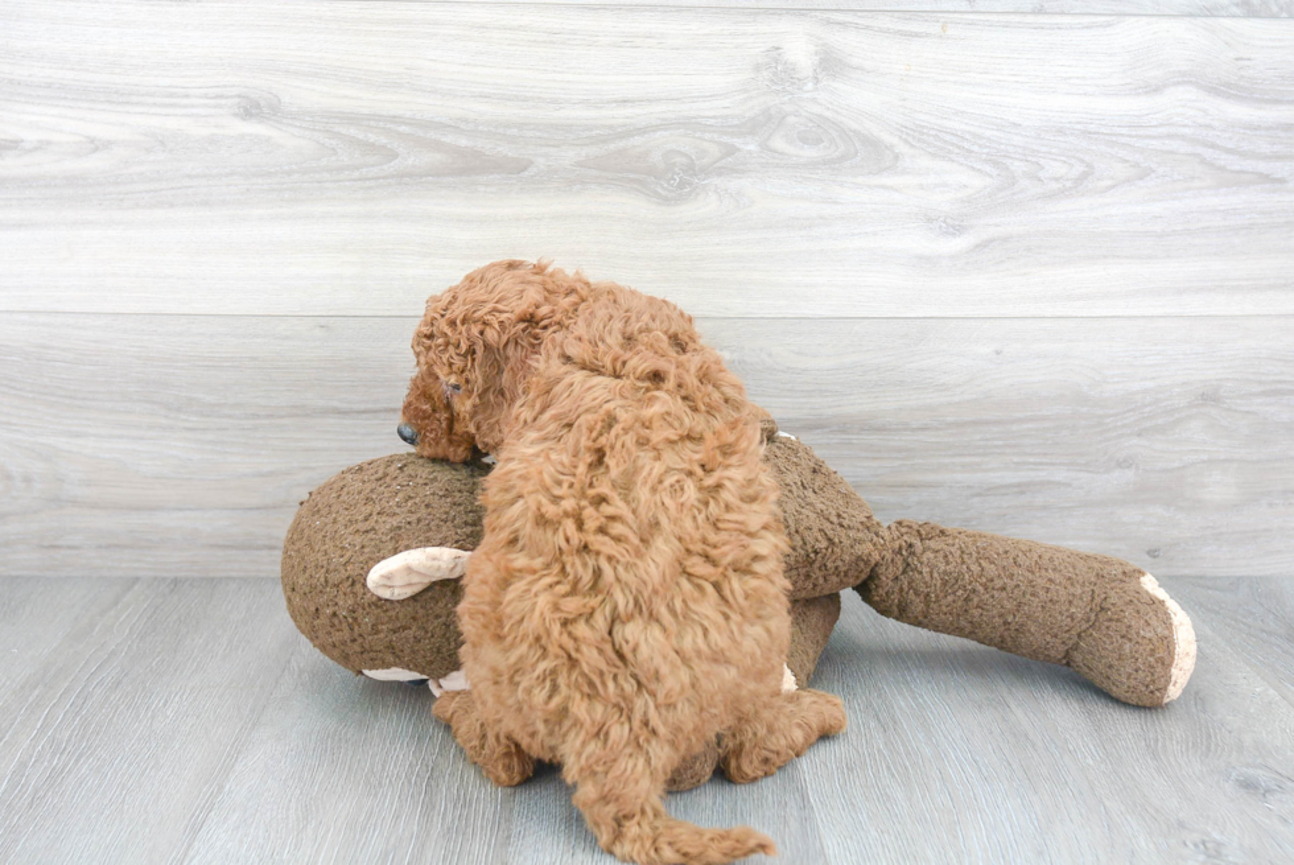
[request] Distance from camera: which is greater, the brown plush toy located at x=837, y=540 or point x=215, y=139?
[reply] point x=215, y=139
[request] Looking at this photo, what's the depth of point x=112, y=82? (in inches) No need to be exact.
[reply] 33 in
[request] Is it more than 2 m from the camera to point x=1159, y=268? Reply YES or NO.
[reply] NO
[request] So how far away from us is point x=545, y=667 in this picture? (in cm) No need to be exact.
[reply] 59 cm
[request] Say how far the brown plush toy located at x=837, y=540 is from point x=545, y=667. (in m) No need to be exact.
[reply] 0.21 m
